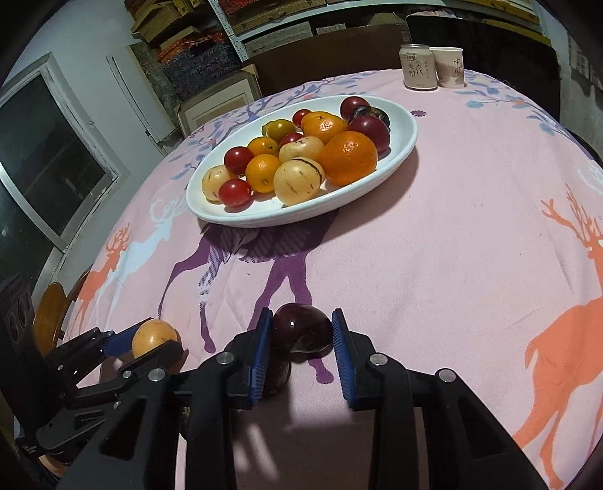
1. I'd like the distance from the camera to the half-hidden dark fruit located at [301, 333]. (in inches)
~4 in
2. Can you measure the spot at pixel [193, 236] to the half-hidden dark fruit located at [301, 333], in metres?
~0.18 m
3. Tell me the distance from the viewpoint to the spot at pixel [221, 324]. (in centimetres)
~16 cm
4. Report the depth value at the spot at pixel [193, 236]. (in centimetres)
~23 cm
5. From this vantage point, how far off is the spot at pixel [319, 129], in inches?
~8 in
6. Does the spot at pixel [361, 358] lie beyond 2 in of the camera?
yes
